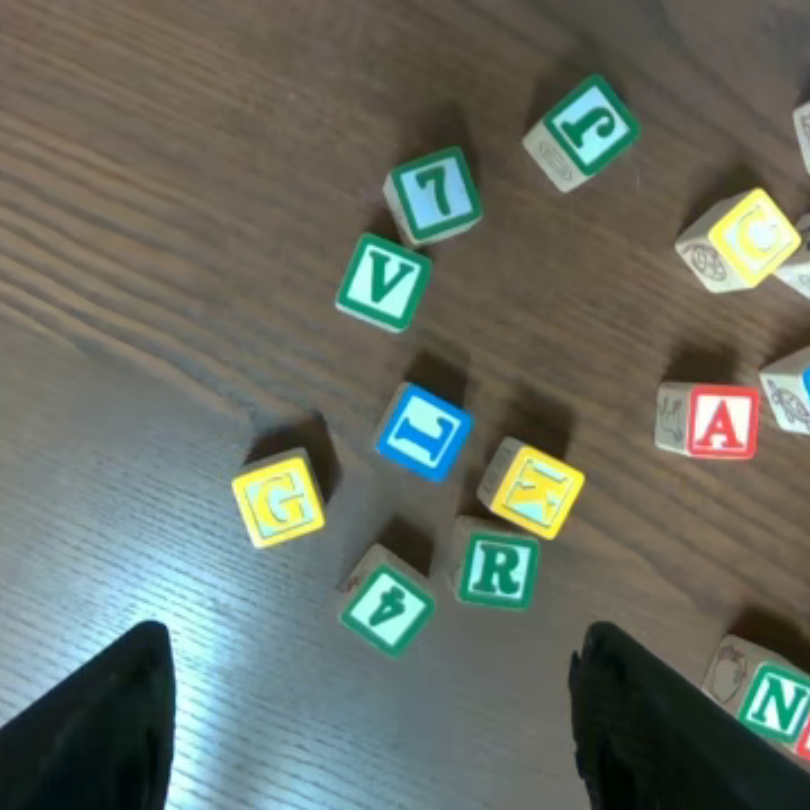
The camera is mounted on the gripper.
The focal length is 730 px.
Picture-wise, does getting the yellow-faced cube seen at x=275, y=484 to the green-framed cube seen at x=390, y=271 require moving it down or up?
up

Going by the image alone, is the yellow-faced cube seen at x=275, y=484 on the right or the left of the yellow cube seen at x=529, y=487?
left

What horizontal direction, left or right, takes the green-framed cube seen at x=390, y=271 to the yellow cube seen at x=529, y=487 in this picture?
right

